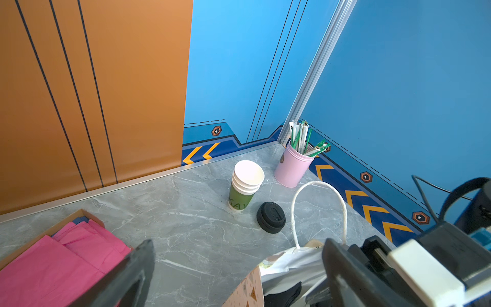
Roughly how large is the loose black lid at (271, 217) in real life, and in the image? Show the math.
Physical size ≈ 8.9 cm
Edges: (258, 209), (284, 225)
Size in the image = sqrt((284 - 258)^2 + (225 - 209)^2) = 31 px
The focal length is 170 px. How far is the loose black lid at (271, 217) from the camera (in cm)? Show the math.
Depth = focal length * physical size / size in the image = 170 * 8.9 / 31 = 48.8 cm
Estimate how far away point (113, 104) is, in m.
0.41
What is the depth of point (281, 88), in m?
0.75
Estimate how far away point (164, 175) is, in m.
0.58
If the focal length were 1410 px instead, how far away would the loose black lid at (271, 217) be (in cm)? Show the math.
Depth = focal length * physical size / size in the image = 1410 * 8.9 / 31 = 404.8 cm
